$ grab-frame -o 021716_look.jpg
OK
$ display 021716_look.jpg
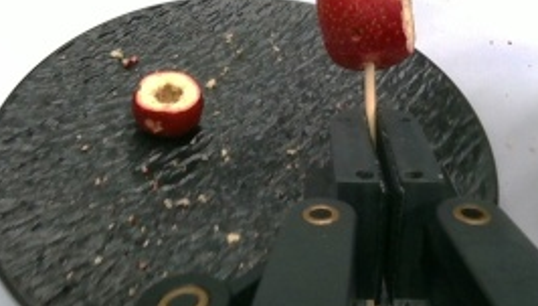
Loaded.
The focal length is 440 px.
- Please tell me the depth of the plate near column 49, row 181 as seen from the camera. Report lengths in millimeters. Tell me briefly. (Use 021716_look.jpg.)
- 175 millimetres from the camera.
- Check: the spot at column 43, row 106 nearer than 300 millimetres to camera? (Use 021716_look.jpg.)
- yes
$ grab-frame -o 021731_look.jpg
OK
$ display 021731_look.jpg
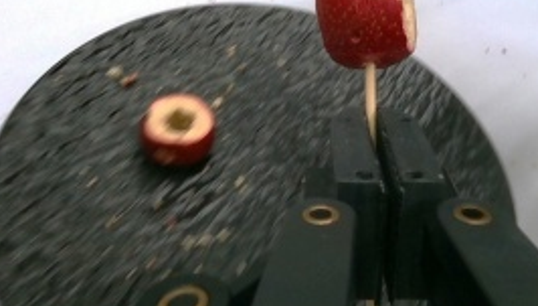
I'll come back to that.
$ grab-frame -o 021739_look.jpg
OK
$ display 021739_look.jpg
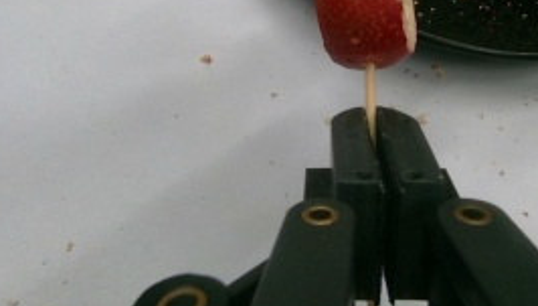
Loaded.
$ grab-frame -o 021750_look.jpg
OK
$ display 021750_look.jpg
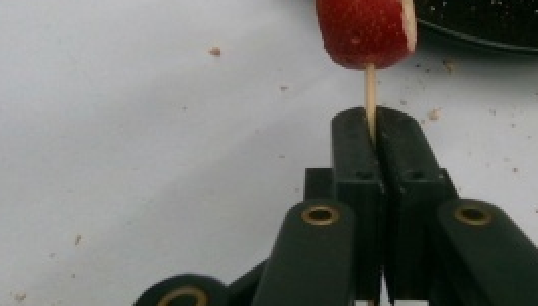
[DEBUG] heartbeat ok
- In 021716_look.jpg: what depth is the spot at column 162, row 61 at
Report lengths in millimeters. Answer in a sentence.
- The camera is 231 millimetres from the spot at column 162, row 61.
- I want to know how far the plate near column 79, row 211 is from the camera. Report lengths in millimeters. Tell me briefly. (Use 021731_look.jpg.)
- About 168 millimetres.
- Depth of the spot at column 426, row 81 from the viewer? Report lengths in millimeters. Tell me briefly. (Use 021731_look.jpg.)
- Around 229 millimetres.
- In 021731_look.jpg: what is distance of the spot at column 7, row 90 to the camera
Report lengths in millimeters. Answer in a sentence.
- It's roughly 220 millimetres from the lens.
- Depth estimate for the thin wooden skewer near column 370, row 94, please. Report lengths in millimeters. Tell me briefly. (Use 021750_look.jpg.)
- Roughly 97 millimetres from the viewpoint.
